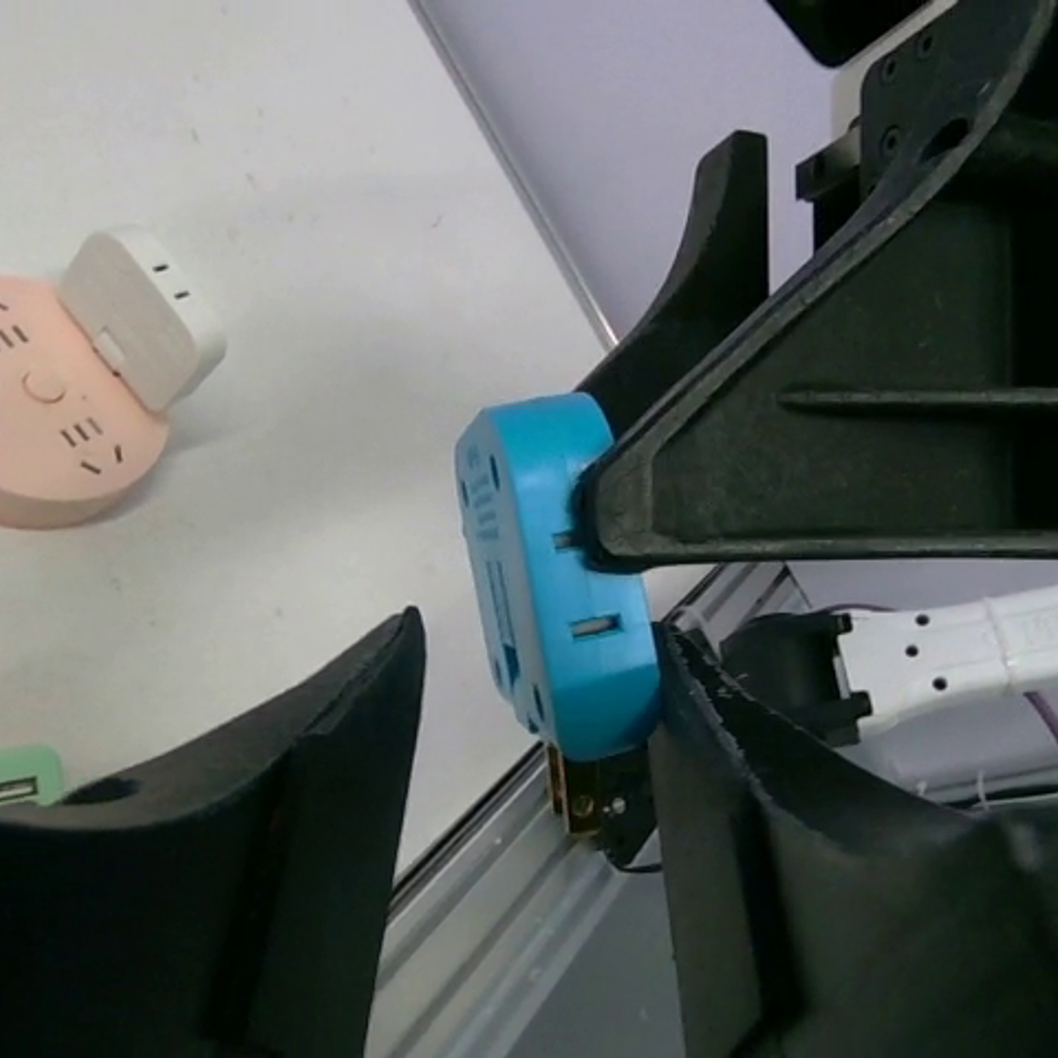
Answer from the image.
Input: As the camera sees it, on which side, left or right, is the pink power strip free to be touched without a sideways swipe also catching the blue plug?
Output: left
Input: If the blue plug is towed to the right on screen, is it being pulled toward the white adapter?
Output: no
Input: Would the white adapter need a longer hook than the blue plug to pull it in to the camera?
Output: yes
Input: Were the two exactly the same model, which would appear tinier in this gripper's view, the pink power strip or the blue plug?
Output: the pink power strip
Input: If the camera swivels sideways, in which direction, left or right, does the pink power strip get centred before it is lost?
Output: left
